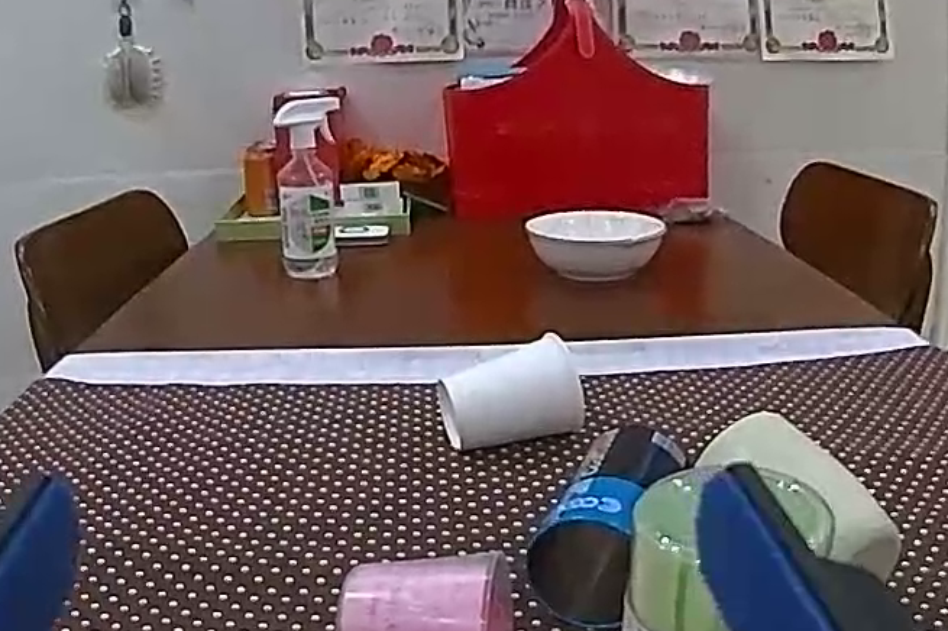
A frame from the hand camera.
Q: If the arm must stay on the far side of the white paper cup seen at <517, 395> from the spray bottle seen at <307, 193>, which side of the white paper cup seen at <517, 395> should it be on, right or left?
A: right
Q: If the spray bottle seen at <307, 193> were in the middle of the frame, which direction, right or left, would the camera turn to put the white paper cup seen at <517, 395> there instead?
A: right
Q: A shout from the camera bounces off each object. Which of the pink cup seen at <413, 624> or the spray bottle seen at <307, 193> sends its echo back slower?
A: the spray bottle
